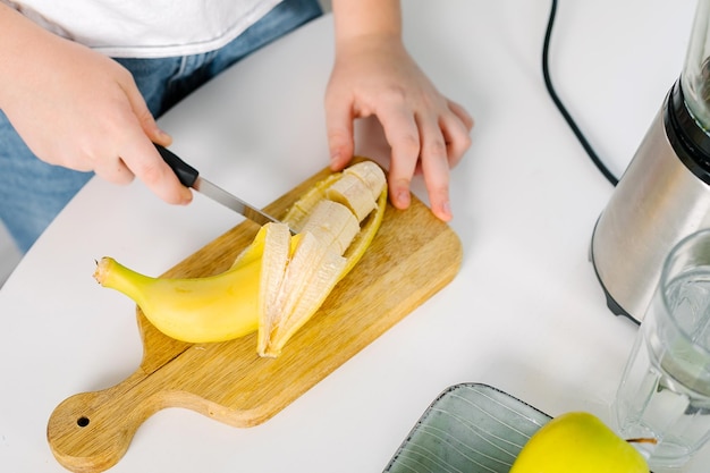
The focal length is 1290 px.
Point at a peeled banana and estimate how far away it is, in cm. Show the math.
Pixel: (269, 268)
Edge pixels: (155, 327), (385, 204)
Apparent span = √((385 - 155)² + (327 - 204)²) = 261 px
Physical span ≈ 14.4 cm
Distance from the camera = focal length × physical span / apparent span = 1290 × 14.4 / 261 = 71.2 cm
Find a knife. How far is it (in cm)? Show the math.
Pixel: (212, 188)
Edge pixels: (155, 146), (292, 231)
Apparent span = √((292 - 155)² + (231 - 146)²) = 161 px
Physical span ≈ 9.4 cm
Distance from the camera = focal length × physical span / apparent span = 1290 × 9.4 / 161 = 75.3 cm
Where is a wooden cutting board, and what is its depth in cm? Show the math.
Pixel: (237, 363)
Edge pixels: (53, 452), (455, 237)
Apparent span = √((455 - 53)² + (452 - 237)²) = 456 px
Physical span ≈ 25.2 cm
Distance from the camera = focal length × physical span / apparent span = 1290 × 25.2 / 456 = 71.3 cm
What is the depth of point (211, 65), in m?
0.890
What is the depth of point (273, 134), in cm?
82.6
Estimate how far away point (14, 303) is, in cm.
74.9
